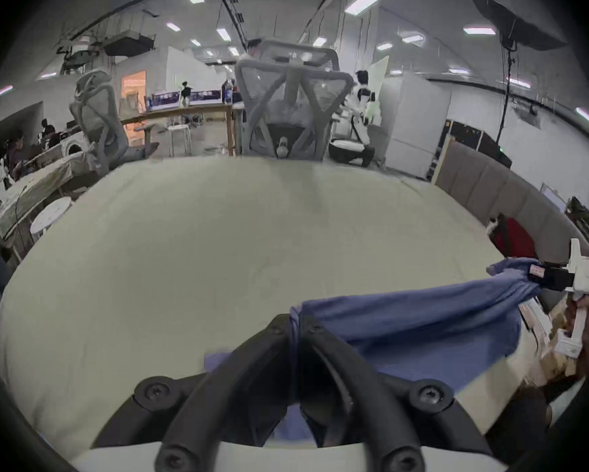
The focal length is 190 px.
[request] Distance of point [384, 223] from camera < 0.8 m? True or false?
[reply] true
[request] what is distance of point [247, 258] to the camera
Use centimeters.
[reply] 35.6 cm
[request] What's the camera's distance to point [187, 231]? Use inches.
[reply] 15.4 in
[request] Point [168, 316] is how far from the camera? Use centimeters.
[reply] 23.1 cm
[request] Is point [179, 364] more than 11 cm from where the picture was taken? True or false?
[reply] true
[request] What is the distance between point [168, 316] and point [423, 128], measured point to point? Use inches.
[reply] 147.0 in
